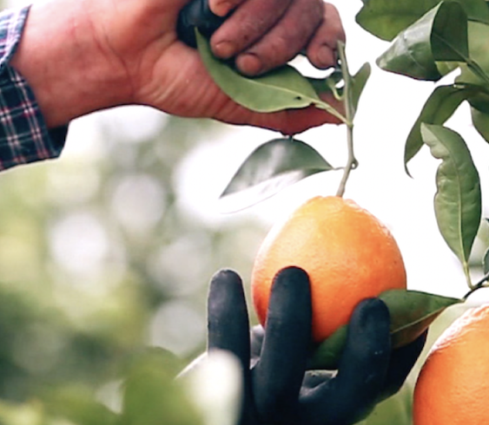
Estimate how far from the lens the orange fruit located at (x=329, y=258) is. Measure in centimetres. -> Somewhere near 65.5 cm.
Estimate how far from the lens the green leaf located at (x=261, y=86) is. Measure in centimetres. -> Somewhere near 76.0 cm.
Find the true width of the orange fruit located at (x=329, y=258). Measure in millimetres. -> Approximately 69 mm.
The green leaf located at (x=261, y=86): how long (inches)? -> 3.3 in end to end.
